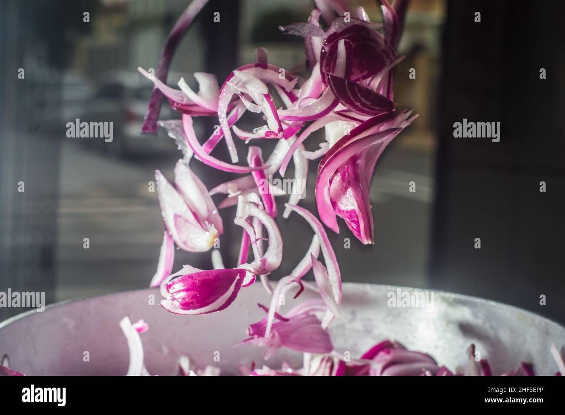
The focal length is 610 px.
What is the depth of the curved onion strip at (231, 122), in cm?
61.8
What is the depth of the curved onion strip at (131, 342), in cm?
68.1
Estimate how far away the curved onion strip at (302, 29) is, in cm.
54.9
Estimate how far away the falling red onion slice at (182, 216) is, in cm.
62.3
